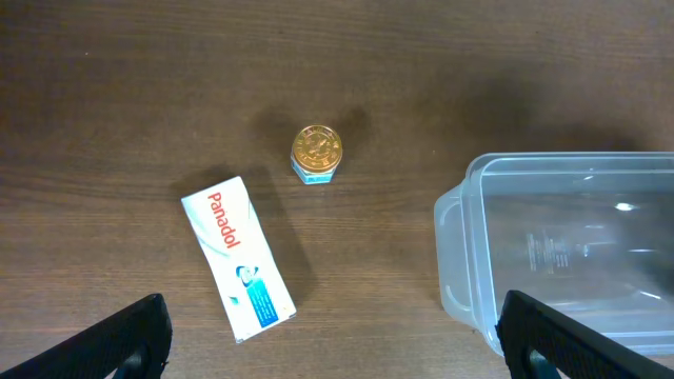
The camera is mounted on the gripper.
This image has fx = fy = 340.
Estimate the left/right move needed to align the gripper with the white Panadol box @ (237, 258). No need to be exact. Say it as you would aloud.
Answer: Left: eight centimetres.
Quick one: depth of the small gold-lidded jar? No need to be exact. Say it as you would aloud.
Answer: Twenty-seven centimetres.
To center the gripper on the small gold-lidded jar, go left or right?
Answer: Left.
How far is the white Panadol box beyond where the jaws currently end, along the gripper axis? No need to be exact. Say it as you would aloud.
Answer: Fourteen centimetres.
